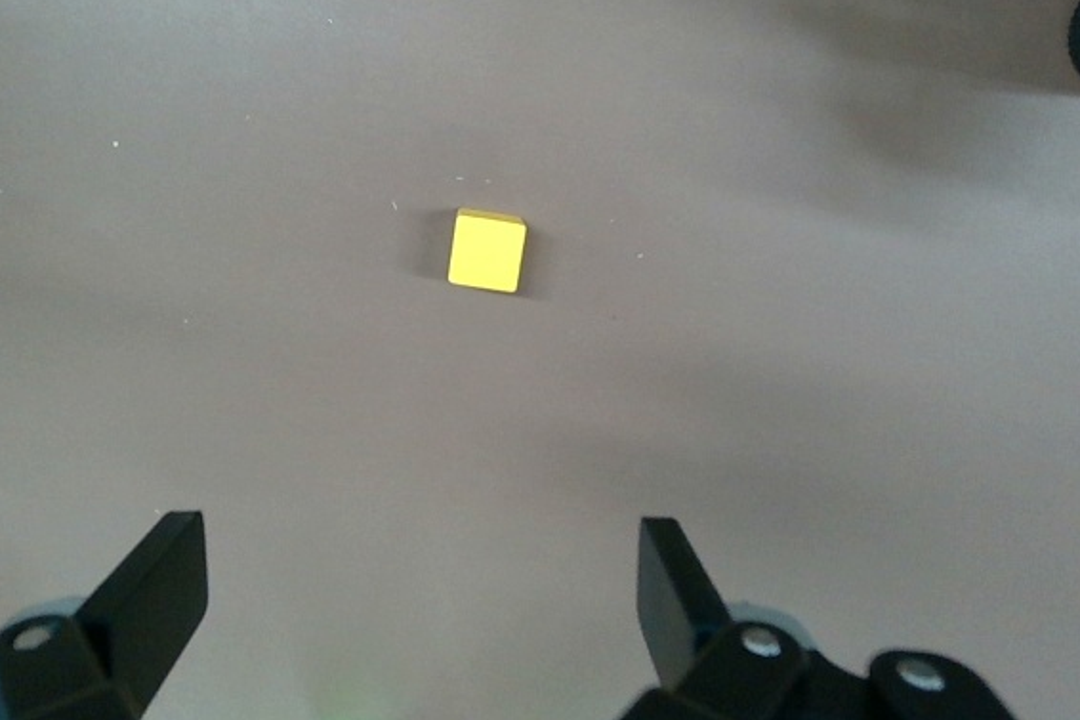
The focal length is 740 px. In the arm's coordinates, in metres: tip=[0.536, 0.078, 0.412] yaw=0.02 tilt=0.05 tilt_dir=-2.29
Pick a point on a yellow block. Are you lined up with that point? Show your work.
Yellow block: at (487, 239)
Going straight down, the gripper lands at: (475, 271)
Offset right in the picture ≈ 0.009 m
Offset up in the picture ≈ 0.023 m
Picture right, in the arm's axes = (cos(yaw), sin(yaw)) = (cos(0.02), sin(0.02)) = (1.000, 0.020)
Picture up, in the arm's axes = (-sin(yaw), cos(yaw)) = (-0.020, 1.000)
Move = offset right × picture right + offset up × picture up = 0.009 × (1.000, 0.020) + 0.023 × (-0.020, 1.000) = (0.009, 0.023) m
Target = tip + move = (0.536, 0.078) + (0.009, 0.023) = (0.545, 0.101) m
Length of the move = √(0.009² + 0.023²) = 0.025 m
Lined up (within 0.02 m)? 0.025 ≥ 0.02, so no
